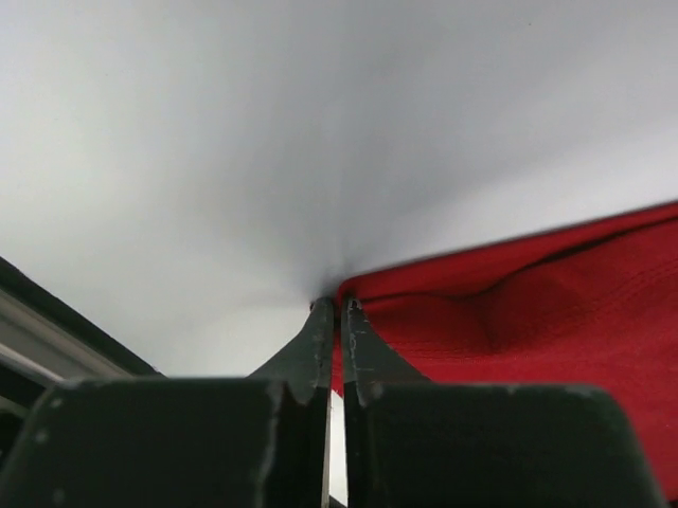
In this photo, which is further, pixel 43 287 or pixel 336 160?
pixel 43 287

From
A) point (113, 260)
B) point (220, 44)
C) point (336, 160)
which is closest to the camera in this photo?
point (220, 44)

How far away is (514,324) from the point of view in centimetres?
14.7

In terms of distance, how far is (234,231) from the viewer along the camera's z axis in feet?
0.429

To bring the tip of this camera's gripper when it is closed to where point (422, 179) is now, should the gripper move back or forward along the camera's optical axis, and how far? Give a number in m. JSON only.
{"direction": "back", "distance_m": 0.030}

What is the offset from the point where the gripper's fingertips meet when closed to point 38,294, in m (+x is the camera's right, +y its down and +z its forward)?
(-0.109, -0.007, 0.008)

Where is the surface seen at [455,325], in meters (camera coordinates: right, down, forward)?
(0.043, 0.022, 0.151)

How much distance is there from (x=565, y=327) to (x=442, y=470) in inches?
5.08

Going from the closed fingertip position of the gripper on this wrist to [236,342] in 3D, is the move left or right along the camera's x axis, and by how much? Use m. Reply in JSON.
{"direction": "left", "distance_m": 0.038}

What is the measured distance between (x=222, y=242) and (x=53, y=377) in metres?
0.116

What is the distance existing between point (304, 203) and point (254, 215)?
0.016 m

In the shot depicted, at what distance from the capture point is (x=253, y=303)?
15.5cm

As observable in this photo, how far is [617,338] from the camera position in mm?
142

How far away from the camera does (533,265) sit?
14.6cm

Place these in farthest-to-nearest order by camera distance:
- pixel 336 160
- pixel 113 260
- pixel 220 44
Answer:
pixel 113 260
pixel 336 160
pixel 220 44

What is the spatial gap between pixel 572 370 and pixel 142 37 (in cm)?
18.9

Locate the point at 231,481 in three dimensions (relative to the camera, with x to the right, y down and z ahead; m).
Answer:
(-0.008, 0.016, 0.032)

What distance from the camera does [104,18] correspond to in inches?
3.51

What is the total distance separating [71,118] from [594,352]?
179 millimetres

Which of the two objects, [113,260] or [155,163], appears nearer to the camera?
[155,163]

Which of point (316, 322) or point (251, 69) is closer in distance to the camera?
point (251, 69)

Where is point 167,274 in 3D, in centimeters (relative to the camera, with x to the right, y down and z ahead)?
(-5.7, 0.3, 14.3)

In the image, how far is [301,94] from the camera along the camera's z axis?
10.2 cm

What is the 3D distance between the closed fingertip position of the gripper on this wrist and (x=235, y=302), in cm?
3.5

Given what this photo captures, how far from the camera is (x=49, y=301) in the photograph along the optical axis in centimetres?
16.1

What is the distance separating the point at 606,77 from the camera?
0.101 m
